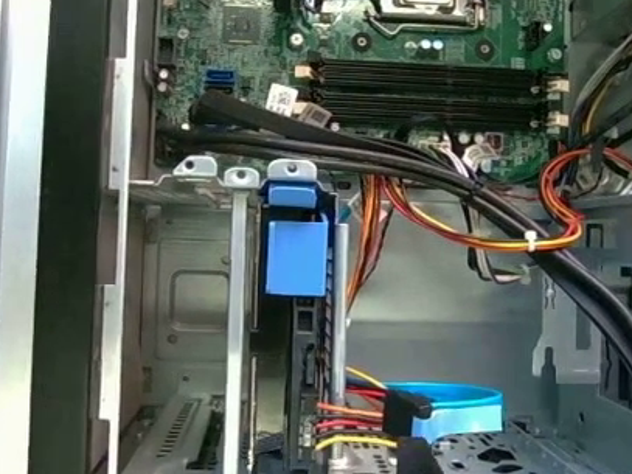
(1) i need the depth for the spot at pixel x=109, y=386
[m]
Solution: ~0.204 m
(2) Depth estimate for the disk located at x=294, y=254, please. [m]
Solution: ~0.218 m
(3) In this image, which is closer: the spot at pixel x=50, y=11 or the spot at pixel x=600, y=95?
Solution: the spot at pixel x=50, y=11
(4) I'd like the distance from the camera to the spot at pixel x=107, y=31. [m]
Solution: ~0.201 m
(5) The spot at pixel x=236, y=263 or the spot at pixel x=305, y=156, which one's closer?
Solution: the spot at pixel x=236, y=263
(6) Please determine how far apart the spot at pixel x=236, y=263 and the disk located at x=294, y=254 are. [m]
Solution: ~0.021 m
